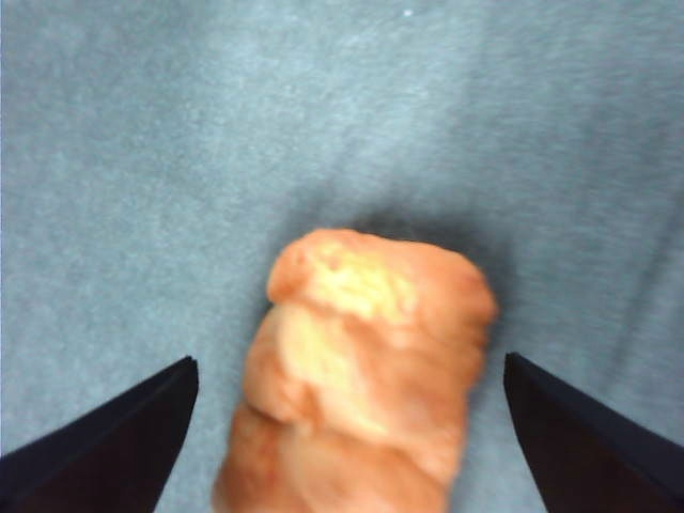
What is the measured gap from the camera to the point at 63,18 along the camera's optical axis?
16.7 cm

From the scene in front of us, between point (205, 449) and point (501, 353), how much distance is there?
0.307 ft

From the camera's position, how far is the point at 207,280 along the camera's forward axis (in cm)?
15.3

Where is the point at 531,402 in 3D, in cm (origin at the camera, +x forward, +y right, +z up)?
(10.6, 4.0, -3.2)

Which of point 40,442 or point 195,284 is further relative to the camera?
point 195,284

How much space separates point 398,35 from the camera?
154 mm

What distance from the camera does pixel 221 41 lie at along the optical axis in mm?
160

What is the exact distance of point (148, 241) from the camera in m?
0.156

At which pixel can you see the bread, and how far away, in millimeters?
(363, 374), 103 millimeters

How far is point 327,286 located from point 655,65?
120 mm

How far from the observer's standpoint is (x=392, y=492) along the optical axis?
9.9 cm

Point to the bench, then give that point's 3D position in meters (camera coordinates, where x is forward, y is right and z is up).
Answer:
(161, 160), at (0.158, -0.062, 0.031)

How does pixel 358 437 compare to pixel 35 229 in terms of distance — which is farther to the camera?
pixel 35 229

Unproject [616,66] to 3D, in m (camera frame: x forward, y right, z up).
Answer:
(0.146, 0.080, 0.057)

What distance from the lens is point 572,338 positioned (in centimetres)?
13.9

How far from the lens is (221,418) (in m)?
0.148

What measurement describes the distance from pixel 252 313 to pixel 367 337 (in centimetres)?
5.5

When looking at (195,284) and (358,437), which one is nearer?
(358,437)

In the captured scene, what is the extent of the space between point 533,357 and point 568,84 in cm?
8.3
